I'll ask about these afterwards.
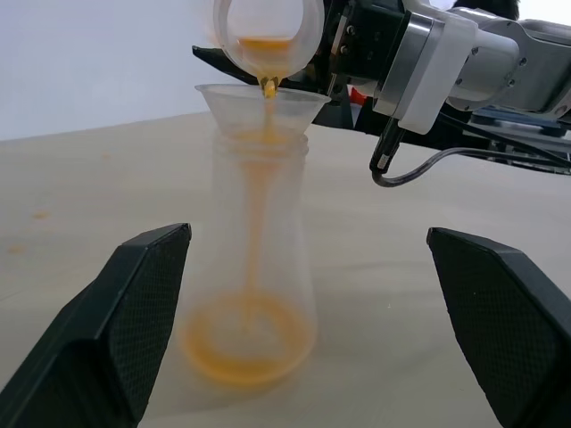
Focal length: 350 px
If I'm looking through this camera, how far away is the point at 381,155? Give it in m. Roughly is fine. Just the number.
0.23

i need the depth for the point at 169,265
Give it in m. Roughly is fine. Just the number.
0.08

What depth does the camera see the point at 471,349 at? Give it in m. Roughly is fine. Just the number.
0.08

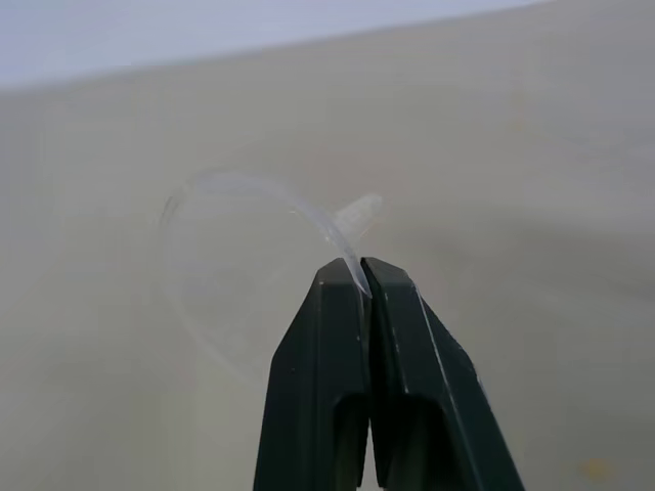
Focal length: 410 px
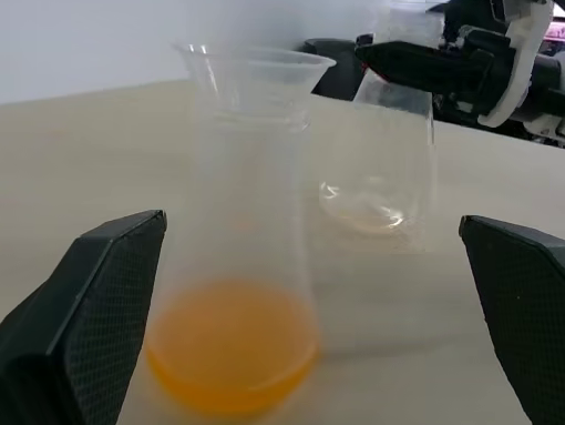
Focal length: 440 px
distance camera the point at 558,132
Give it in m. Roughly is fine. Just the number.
0.30

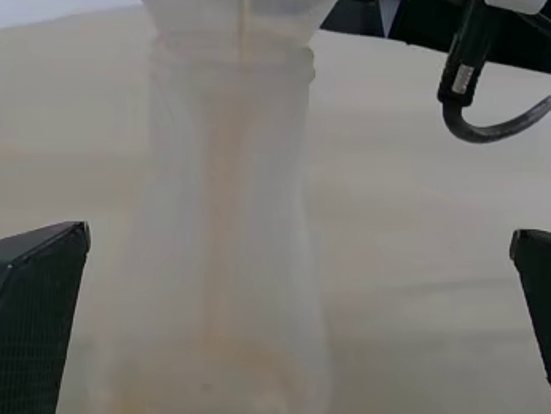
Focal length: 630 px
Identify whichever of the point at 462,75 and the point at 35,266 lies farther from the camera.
point at 462,75

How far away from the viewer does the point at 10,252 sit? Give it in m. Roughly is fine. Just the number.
0.08

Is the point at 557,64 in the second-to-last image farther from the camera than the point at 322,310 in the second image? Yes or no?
Yes.

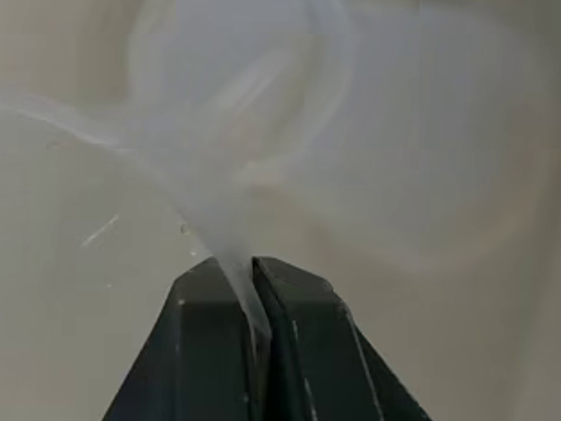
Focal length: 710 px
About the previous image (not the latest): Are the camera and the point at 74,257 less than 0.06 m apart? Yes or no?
No.

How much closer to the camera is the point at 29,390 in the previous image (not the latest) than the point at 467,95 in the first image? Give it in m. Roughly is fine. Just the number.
0.13

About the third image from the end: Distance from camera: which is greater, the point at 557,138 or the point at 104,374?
point at 557,138

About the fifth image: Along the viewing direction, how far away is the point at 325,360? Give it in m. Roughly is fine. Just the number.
0.07

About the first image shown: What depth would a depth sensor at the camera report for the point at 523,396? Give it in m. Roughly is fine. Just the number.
0.06

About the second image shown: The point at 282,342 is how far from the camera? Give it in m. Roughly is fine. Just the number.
0.07

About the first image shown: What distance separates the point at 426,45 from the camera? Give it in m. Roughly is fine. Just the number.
0.17

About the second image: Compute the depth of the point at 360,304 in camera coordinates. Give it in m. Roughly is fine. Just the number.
0.07

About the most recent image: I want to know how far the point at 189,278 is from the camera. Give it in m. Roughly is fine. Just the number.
0.08

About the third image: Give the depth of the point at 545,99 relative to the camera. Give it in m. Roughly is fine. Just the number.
0.29

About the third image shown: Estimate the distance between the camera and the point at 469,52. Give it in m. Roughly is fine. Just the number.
0.28

